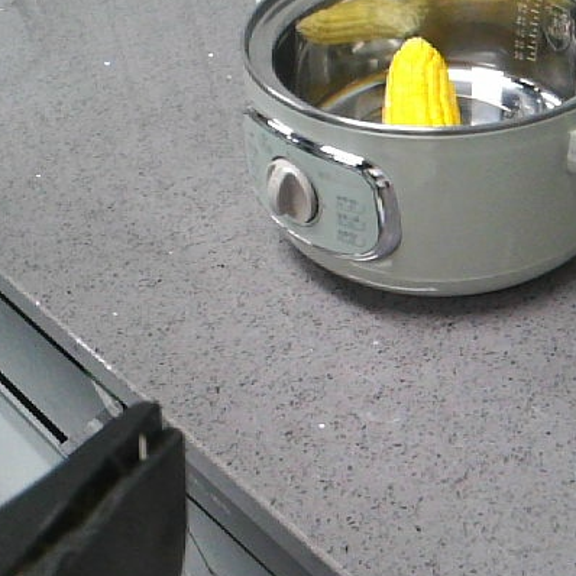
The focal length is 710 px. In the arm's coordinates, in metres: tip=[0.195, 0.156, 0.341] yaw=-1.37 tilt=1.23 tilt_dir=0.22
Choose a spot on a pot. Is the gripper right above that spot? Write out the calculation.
Pot: at (486, 212)
Spot straight below the gripper: below the picture
Error right in the picture ~ 0.050 m
Error up in the picture ~ 0.232 m
Picture right, in the arm's axes = (cos(yaw), sin(yaw)) = (cos(-1.37), sin(-1.37)) = (0.199, -0.980)
Picture up, in the arm's axes = (-sin(yaw), cos(yaw)) = (0.980, 0.199)
Move = error right * picture right + error up * picture up = 0.050 * (0.199, -0.980) + 0.232 * (0.980, 0.199) = (0.237, -0.003) m
Target = tip + move = (0.195, 0.156) + (0.237, -0.003) = (0.432, 0.153) m
Distance to move = sqrt(0.237**2 + (-0.003)**2) = 0.237 m
Lined up (within 0.02 m)? 0.237 >= 0.02, so no
